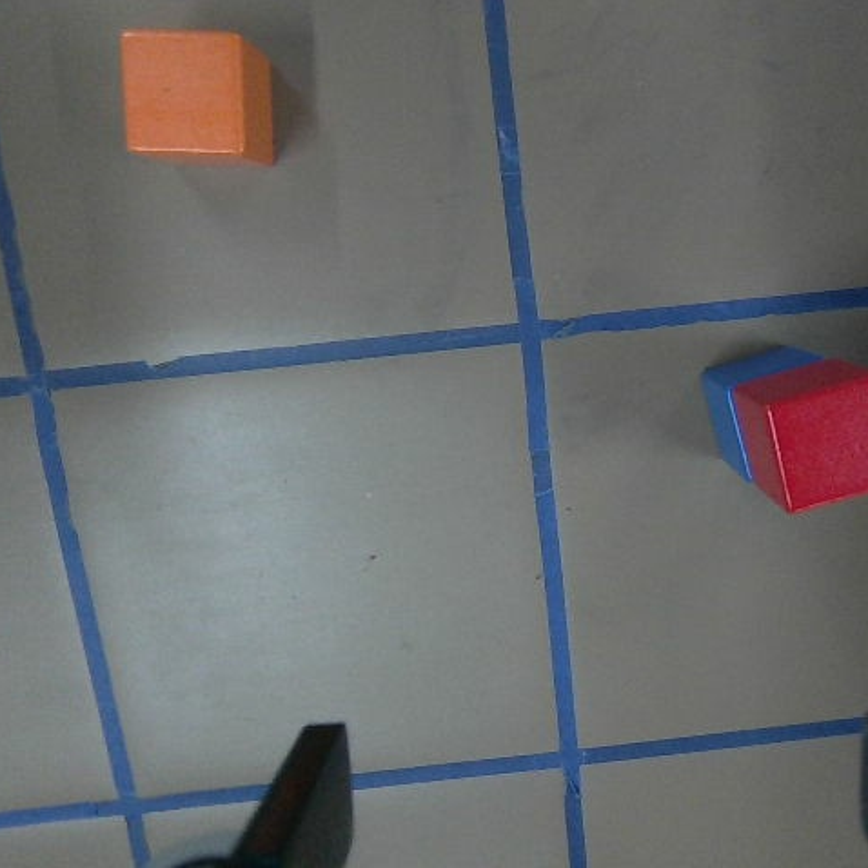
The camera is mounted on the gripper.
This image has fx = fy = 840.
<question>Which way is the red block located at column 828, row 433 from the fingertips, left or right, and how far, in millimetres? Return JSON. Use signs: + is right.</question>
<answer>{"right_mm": 105}</answer>
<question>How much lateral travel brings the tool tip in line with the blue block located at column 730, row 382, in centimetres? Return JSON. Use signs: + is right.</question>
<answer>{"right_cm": 8}</answer>
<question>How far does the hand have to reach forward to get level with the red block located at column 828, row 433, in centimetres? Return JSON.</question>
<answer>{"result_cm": 19}</answer>
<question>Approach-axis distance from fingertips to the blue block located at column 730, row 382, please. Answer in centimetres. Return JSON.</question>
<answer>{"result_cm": 24}</answer>
